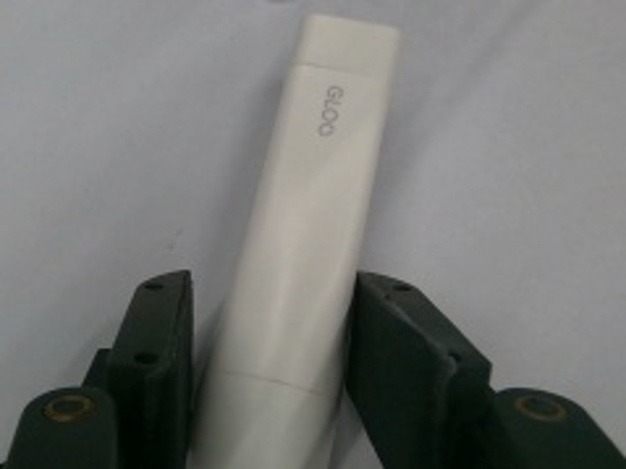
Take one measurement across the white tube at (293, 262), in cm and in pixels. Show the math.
Physical span ≈ 1.8 cm
Edge pixels: (243, 255), (354, 272)
Span in pixels = √((354 - 243)² + (272 - 255)²) = 112 px
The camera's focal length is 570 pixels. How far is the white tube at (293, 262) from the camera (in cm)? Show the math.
Distance from the camera = focal length × physical span / span in pixels = 570 × 1.8 / 112 = 9.2 cm
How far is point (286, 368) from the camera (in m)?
0.085
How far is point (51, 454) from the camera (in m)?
0.061
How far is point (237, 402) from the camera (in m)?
0.085
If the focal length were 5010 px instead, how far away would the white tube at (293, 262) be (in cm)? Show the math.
Distance from the camera = focal length × physical span / span in pixels = 5010 × 1.8 / 112 = 80.5 cm
